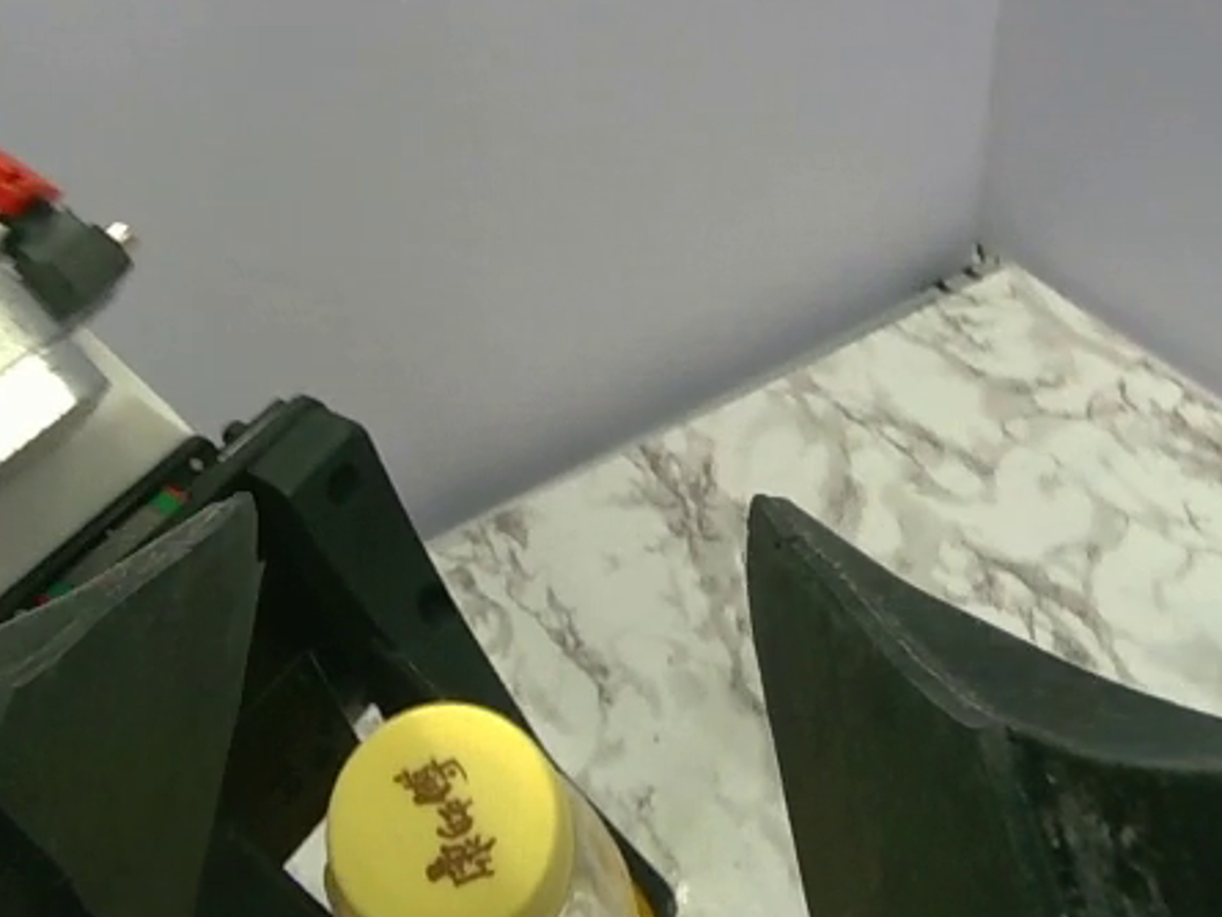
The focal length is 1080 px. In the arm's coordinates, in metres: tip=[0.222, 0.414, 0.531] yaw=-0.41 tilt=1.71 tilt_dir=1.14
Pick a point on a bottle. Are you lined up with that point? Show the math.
Bottle: pixel (481, 896)
Where the gripper would land if it went straight down: below the image
Error right in the image: about -0.006 m
Error up in the image: about -0.041 m (measured parallel to the ground, though from here the point appears above the landing spot)
Image right, in the arm's axes = (cos(yaw), sin(yaw)) = (cos(-0.41), sin(-0.41)) = (0.917, -0.399)
Image up, in the arm's axes = (-sin(yaw), cos(yaw)) = (0.399, 0.917)
Move = error right * image right + error up * image up = -0.006 * (0.917, -0.399) + (-0.041) * (0.399, 0.917) = (-0.022, -0.035) m
New position = tip + move = (0.222, 0.414) + (-0.022, -0.035) = (0.200, 0.379) m
Length of the move = sqrt((-0.022)^2 + (-0.035)^2) = 0.041 m
Lined up (within 0.02 m)? 0.041 >= 0.02, so no
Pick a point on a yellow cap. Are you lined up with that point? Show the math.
Yellow cap: pixel (451, 827)
Where the gripper would land if it went straight down: below the image
Error right in the image: about -0.009 m
Error up in the image: about -0.034 m (measured parallel to the ground, though from here the point appears above the landing spot)
Image right, in the arm's axes = (cos(yaw), sin(yaw)) = (cos(-0.41), sin(-0.41)) = (0.917, -0.399)
Image up, in the arm's axes = (-sin(yaw), cos(yaw)) = (0.399, 0.917)
Move = error right * image right + error up * image up = -0.009 * (0.917, -0.399) + (-0.034) * (0.399, 0.917) = (-0.022, -0.028) m
New position = tip + move = (0.222, 0.414) + (-0.022, -0.028) = (0.200, 0.386) m
Length of the move = sqrt((-0.022)^2 + (-0.028)^2) = 0.036 m
Lined up (within 0.02 m)? 0.036 >= 0.02, so no
